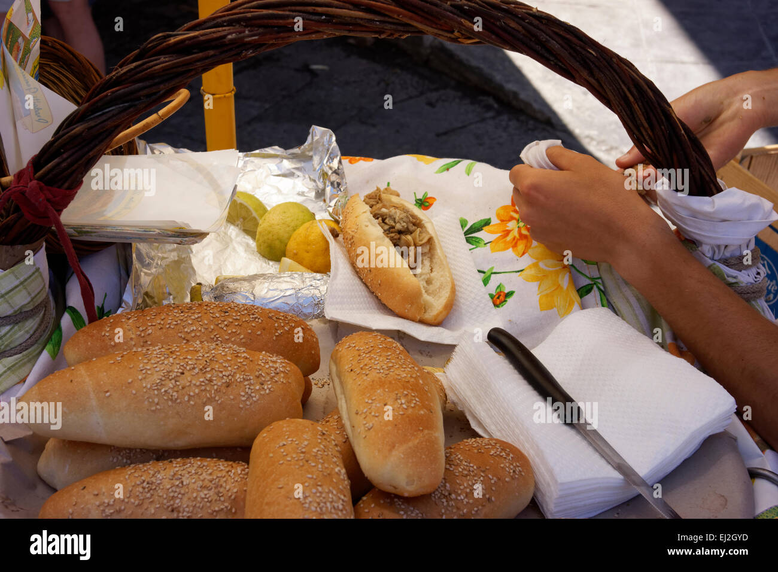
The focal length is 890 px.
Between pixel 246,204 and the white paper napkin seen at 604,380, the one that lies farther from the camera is pixel 246,204.
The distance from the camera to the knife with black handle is 0.576 metres.
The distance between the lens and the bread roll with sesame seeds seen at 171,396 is 0.532 metres.
